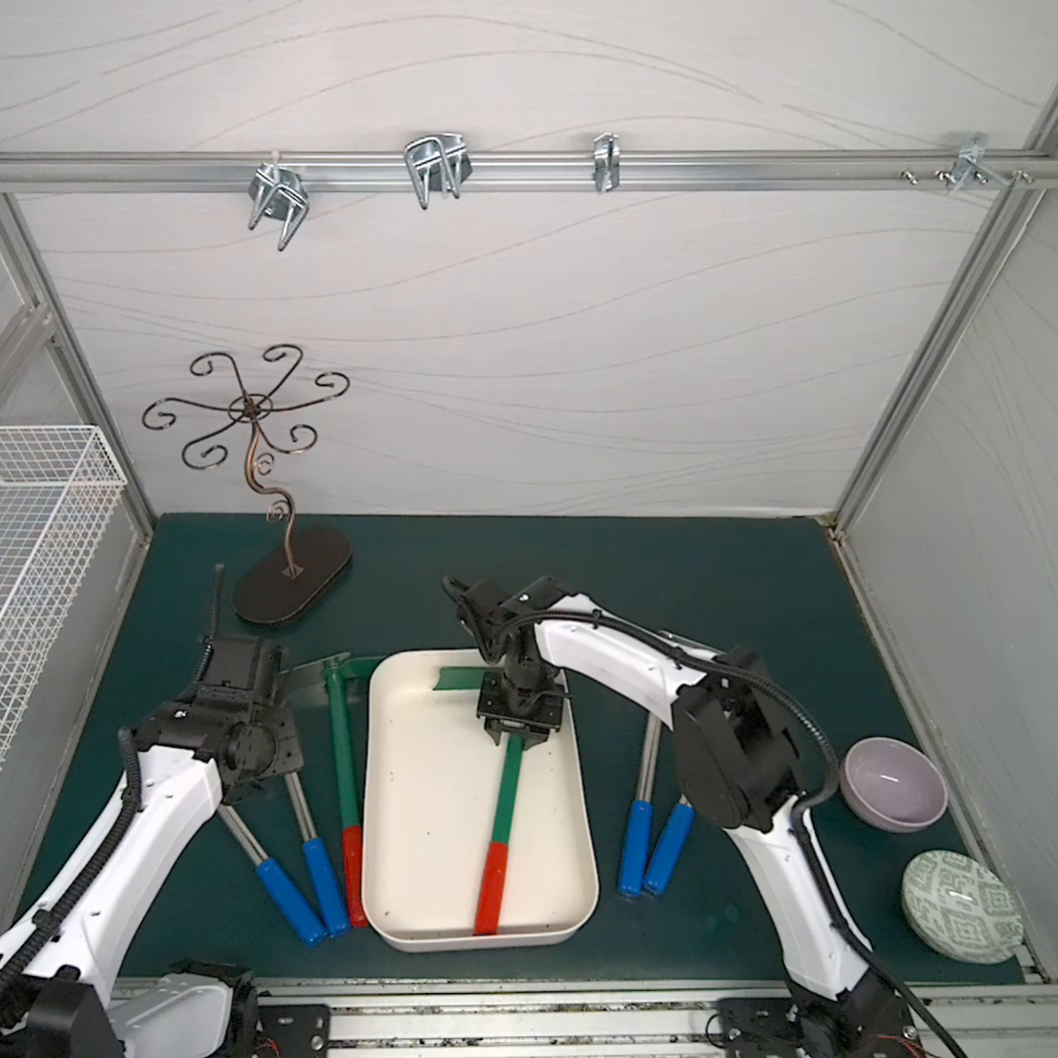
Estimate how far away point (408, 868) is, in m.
0.863
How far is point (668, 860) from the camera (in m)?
0.857
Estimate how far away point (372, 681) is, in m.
0.951
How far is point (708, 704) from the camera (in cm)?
57.7
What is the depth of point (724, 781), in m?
0.577
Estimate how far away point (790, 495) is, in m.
1.241
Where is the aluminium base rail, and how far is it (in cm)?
(398, 1036), 76.4 cm
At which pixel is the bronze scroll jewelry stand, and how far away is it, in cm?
(284, 578), 114.1 cm
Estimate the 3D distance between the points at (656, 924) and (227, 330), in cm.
92.8
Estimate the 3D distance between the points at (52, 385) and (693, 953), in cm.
108.8
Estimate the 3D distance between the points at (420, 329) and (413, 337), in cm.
2.3
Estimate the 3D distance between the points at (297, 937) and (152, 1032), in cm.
29.4
